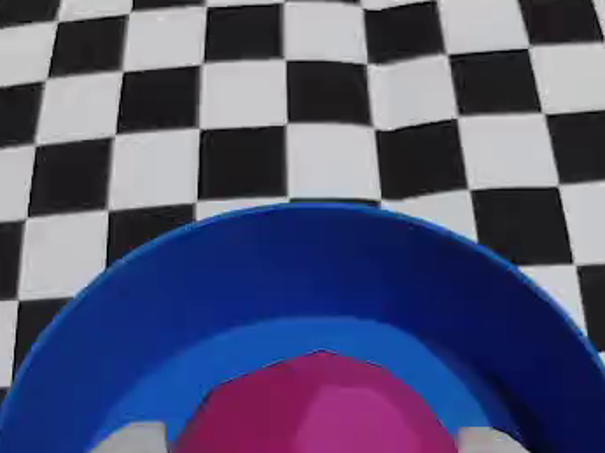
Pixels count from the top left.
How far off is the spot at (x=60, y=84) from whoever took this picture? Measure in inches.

9.2 in

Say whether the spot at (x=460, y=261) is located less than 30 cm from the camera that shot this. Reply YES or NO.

YES

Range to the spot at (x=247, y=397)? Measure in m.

0.110 m

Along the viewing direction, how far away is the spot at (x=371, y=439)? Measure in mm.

102 mm

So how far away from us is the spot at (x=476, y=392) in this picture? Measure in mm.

183 mm

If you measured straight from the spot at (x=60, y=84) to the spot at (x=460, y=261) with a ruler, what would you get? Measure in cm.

12.3 cm

